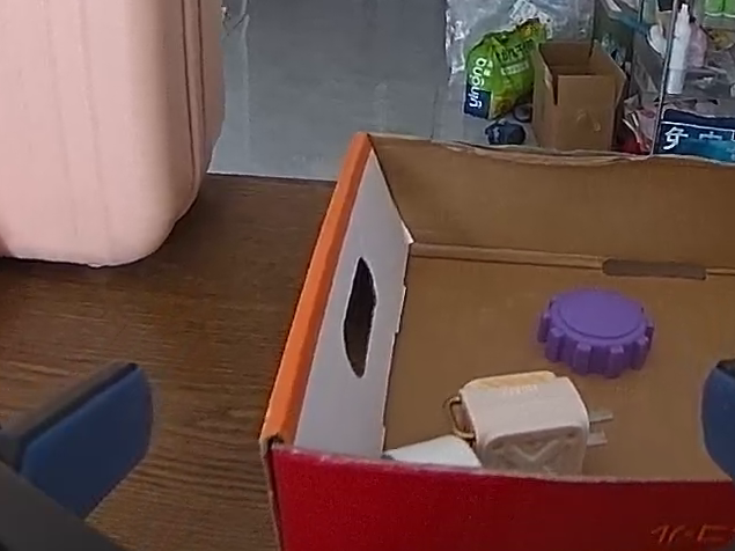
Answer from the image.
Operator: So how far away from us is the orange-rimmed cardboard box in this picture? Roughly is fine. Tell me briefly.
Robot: Looks like 46 centimeters.
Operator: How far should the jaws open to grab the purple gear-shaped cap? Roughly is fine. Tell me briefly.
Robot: Around 5 centimeters, I'd say.
